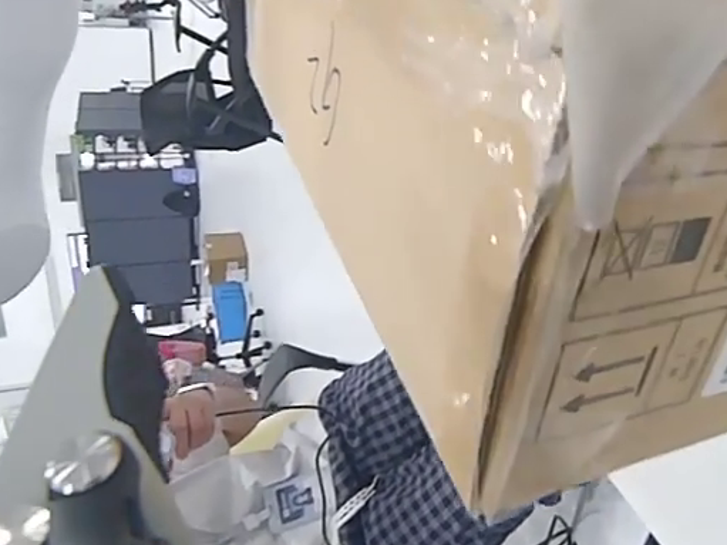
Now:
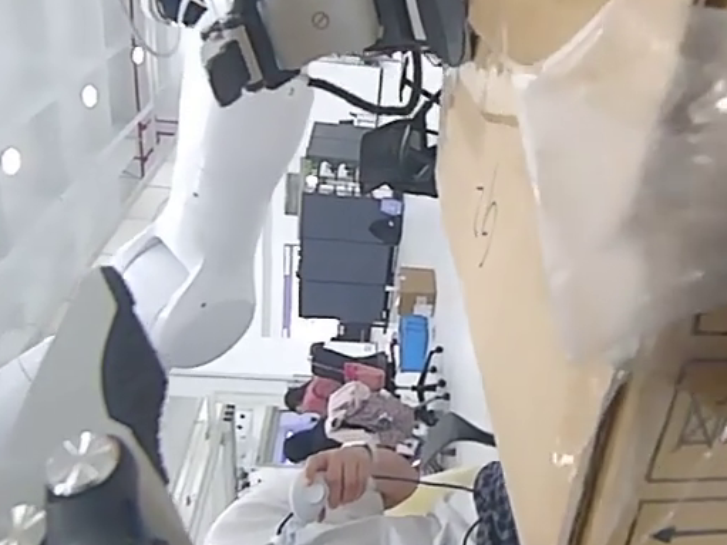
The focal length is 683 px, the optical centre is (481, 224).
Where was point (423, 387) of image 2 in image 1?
[248, 353]
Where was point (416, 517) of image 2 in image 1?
[263, 451]
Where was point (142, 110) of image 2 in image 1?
out of view
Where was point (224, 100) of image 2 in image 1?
out of view
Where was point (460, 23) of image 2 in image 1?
out of view
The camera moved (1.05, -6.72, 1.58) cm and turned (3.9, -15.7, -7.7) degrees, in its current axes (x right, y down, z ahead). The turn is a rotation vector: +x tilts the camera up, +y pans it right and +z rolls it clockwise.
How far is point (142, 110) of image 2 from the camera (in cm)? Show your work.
In image 1: out of view, so can't triangulate
Depth ≈ 698.2 cm
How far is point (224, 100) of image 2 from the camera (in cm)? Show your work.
In image 1: out of view, so can't triangulate
Depth ≈ 28.8 cm
